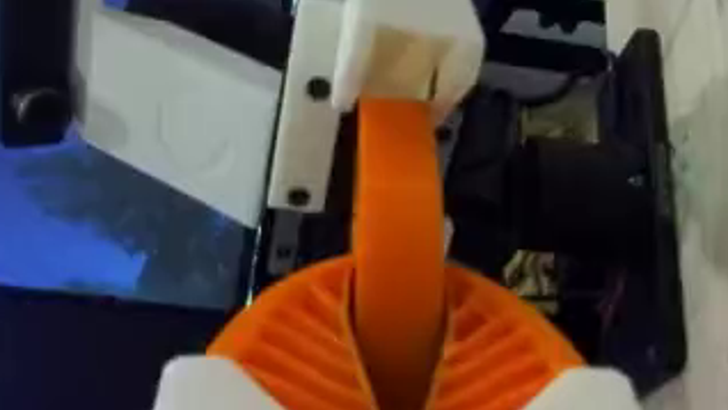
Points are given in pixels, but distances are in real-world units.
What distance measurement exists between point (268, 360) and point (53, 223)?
2.35 meters

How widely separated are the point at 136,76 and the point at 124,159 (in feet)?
0.11

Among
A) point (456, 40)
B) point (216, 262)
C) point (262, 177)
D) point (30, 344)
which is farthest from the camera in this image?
point (216, 262)

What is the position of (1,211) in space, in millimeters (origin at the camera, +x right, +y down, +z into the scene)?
(-1010, 20, 2356)

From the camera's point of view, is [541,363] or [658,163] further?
[658,163]

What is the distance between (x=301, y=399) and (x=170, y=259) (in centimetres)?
225.6

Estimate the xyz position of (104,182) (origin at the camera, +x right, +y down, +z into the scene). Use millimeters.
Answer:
(-733, -64, 2386)

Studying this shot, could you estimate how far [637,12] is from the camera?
1.660 ft

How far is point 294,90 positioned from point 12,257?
7.470ft

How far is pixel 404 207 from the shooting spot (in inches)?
6.95

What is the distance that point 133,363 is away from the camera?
6.521 ft

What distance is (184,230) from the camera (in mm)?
2366

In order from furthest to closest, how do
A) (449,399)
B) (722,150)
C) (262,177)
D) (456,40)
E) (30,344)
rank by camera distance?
(30,344) > (722,150) > (262,177) > (456,40) > (449,399)

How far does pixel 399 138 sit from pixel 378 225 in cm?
2.3

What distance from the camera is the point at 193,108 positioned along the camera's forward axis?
309mm

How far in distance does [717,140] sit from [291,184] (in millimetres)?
214

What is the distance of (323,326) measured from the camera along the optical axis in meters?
0.17

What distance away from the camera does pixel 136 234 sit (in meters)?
2.36

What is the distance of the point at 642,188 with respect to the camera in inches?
16.65

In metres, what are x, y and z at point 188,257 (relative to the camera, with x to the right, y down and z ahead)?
(-0.488, 0.148, 2.348)

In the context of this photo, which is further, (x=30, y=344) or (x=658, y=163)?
(x=30, y=344)

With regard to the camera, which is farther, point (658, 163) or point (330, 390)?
point (658, 163)

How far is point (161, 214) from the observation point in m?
2.37
